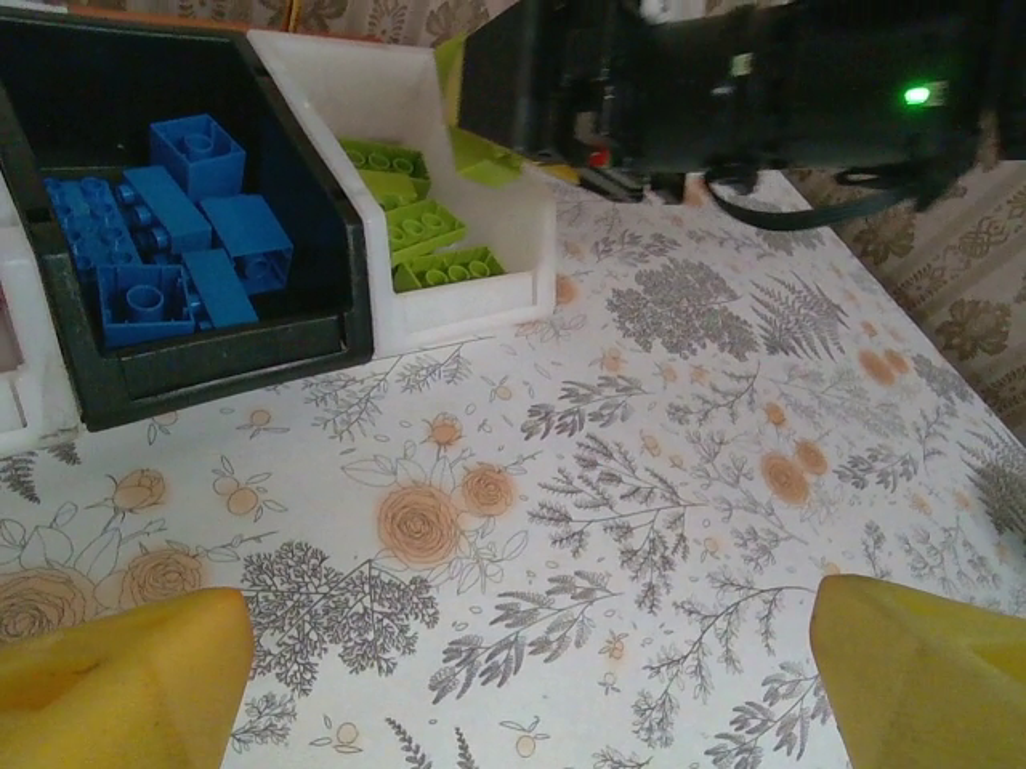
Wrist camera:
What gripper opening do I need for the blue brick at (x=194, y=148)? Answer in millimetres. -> It measures about 40 millimetres.
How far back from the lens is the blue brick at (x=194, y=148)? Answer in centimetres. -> That's 32 centimetres.
